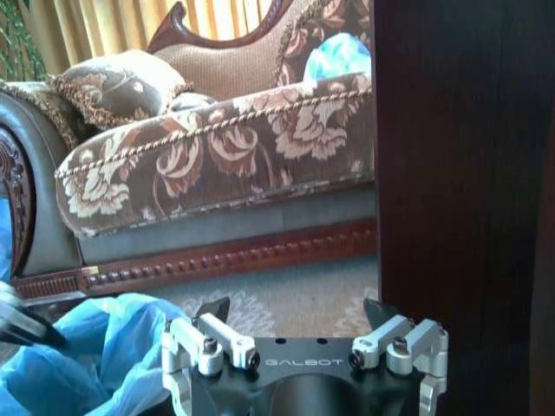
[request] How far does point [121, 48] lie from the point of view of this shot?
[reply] Close to 89.8 inches.
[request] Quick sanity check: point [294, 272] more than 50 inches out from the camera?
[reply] Nope.
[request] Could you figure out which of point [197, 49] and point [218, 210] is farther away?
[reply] It would be point [197, 49].
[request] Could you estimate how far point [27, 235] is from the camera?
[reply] Roughly 35.2 inches.
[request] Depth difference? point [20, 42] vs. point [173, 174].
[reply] Around 49.9 inches, I think.
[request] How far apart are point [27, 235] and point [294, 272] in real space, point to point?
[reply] Just about 34.5 inches.
